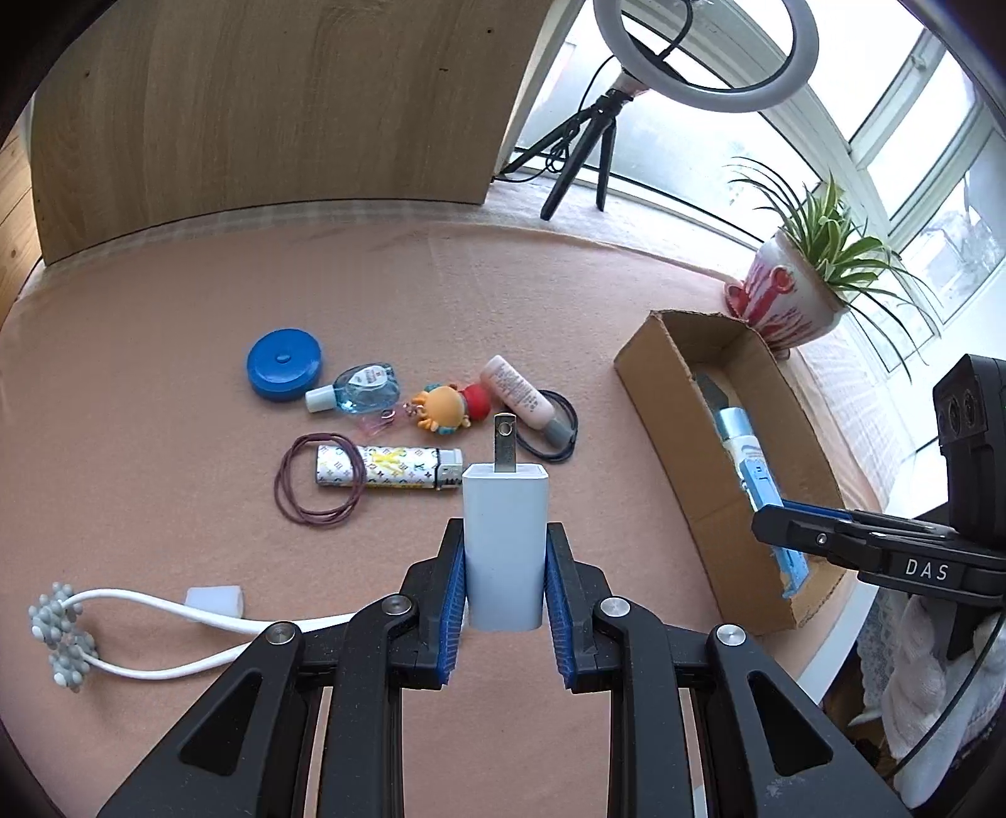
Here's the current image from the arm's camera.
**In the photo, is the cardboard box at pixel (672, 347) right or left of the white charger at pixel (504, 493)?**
Right.

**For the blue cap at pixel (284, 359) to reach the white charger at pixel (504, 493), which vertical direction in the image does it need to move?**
Down.

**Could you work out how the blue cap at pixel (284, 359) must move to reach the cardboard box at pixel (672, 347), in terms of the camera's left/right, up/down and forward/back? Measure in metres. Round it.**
0.25 m right, 0.02 m up, 0.05 m forward.

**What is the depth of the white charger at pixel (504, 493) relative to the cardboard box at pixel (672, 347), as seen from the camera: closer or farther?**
Closer.

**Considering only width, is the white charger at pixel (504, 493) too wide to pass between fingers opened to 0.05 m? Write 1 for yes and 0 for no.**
0

